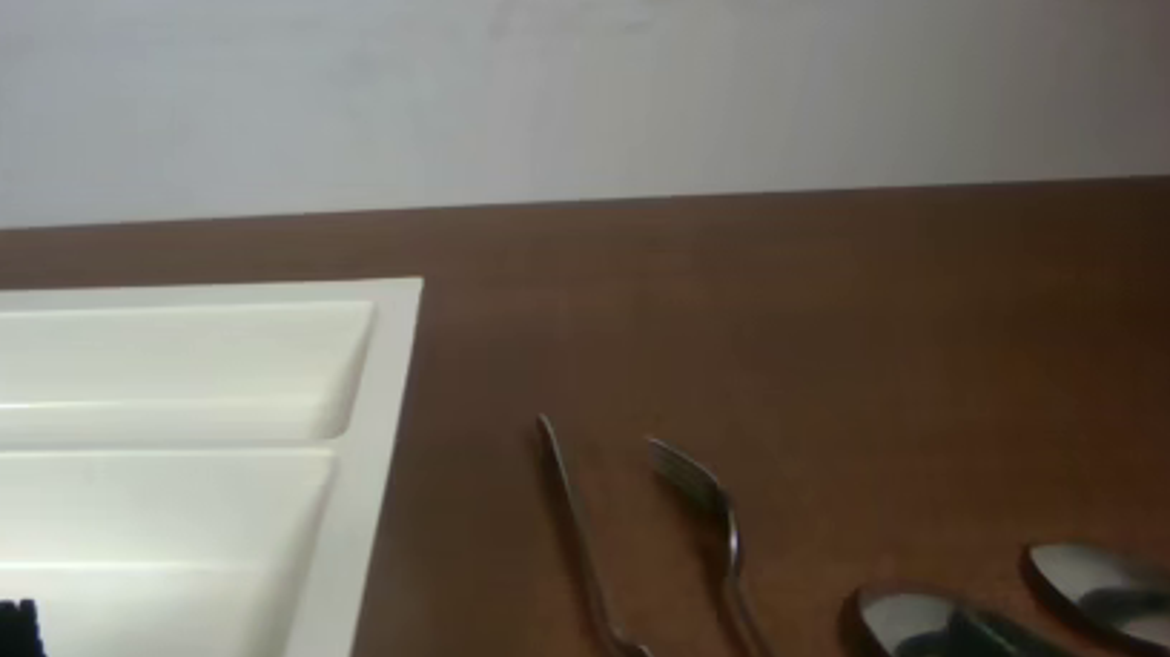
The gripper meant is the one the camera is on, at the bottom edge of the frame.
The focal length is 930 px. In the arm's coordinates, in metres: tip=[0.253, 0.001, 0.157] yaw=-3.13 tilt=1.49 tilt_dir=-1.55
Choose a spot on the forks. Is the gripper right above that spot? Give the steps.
Forks: at (704, 486)
Spot straight below the gripper: below the image
Offset right in the image ≈ 0.078 m
Offset up in the image ≈ 0.217 m
Image right, in the arm's axes = (cos(yaw), sin(yaw)) = (cos(-3.13), sin(-3.13)) = (-1.000, -0.012)
Image up, in the arm's axes = (-sin(yaw), cos(yaw)) = (0.012, -1.000)
Move = offset right × image right + offset up × image up = 0.078 × (-1.000, -0.012) + 0.217 × (0.012, -1.000) = (-0.075, -0.218) m
Goal = tip + move = (0.253, 0.001) + (-0.075, -0.218) = (0.178, -0.217) m
Length of the move = √((-0.075)² + (-0.218)²) = 0.231 m
Lined up (within 0.02 m)? 0.231 ≥ 0.02, so no
